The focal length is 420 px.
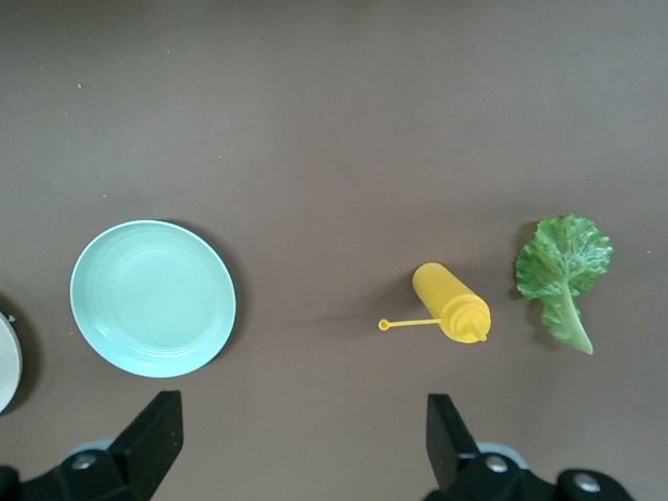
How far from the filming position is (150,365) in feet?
1.74

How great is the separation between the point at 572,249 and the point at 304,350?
1.171 feet

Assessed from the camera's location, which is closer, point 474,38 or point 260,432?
point 474,38

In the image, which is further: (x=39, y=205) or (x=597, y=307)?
(x=597, y=307)

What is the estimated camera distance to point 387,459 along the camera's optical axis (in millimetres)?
580

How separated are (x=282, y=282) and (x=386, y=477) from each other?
320mm

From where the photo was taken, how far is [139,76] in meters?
0.48

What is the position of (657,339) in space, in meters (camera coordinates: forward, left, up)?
(0.549, -0.432, -0.119)

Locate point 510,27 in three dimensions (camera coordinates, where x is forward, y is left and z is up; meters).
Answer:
(0.469, -0.201, 0.253)

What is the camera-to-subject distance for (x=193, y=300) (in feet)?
1.72

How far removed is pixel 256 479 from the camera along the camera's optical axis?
0.58 m

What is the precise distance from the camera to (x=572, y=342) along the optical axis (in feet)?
1.66

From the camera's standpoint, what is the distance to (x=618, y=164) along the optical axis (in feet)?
1.64

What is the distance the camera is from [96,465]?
4.11 inches

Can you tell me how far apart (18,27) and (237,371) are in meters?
0.47

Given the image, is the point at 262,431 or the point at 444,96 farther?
the point at 262,431

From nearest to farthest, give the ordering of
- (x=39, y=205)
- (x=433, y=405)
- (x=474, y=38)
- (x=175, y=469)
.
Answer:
(x=433, y=405) → (x=474, y=38) → (x=39, y=205) → (x=175, y=469)

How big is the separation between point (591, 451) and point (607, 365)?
0.13 m

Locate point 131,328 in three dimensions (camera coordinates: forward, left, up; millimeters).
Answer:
(530, 259, -100)

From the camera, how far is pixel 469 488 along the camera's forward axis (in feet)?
0.31

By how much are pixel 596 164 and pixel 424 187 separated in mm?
211

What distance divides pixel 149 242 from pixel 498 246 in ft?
1.41

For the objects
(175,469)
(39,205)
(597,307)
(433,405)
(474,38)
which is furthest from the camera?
(175,469)
